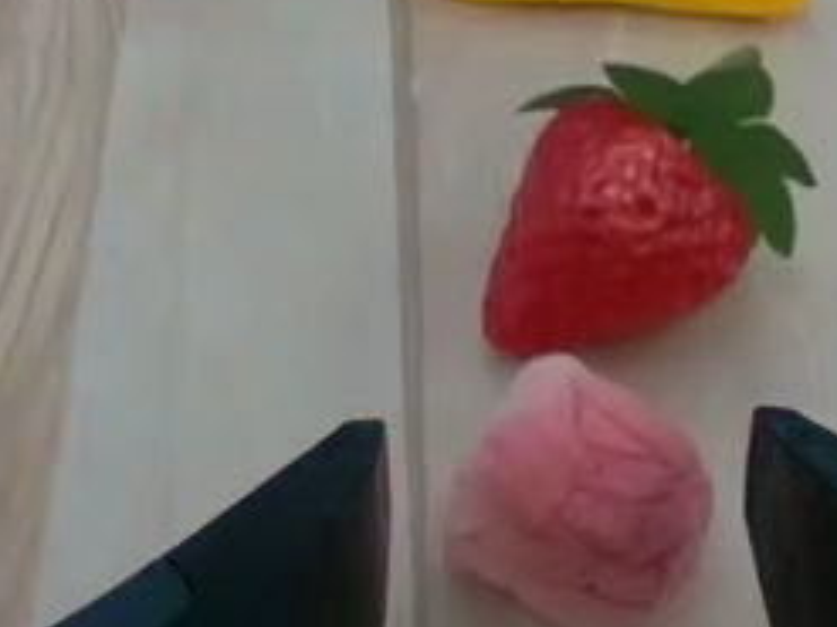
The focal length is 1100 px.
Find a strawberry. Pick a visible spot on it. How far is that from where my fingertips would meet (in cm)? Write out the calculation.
Where the fingertips would meet: pixel (563, 464), depth ~ 11.0 cm
Strawberry: pixel (648, 198), depth ~ 13.0 cm
Forward = object depth - fingertip depth = 13.0 - 11.0 = 2.0 cm
Right of the fingertips ~ 1.2 cm
Down from the fingertips ~ -2.8 cm
Distance = sqrt(forward**2 + right**2 + down**2) = sqrt(2.0**2 + 1.2**2 + (-2.8)**2) = 3.6 cm
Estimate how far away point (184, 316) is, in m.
0.15
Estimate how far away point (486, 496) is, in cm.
11.9
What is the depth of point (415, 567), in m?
0.13
